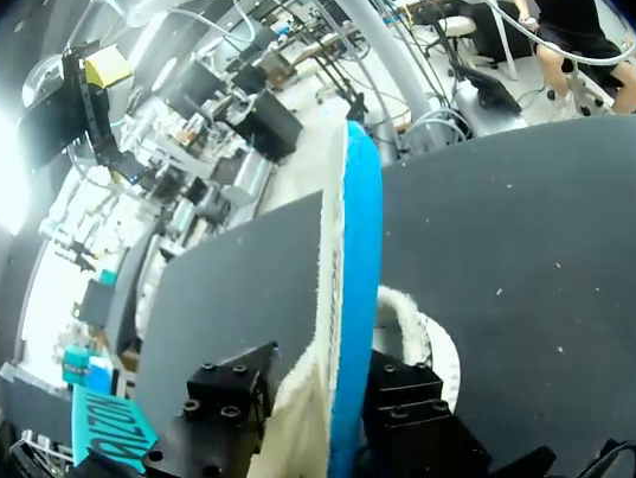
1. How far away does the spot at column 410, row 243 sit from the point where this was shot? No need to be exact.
Approx. 7 inches.
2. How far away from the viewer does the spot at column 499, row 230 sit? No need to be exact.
Approx. 5 inches.
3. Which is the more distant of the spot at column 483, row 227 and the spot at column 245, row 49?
The spot at column 245, row 49.
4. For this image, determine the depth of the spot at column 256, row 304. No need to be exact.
Approx. 10 inches.
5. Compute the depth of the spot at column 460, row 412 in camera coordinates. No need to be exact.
Approx. 4 inches.
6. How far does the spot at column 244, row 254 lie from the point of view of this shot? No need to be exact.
Approx. 12 inches.
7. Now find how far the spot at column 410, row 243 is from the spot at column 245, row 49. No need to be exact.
Approx. 184 inches.
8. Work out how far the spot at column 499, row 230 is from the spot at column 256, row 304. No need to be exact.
Approx. 9 inches.
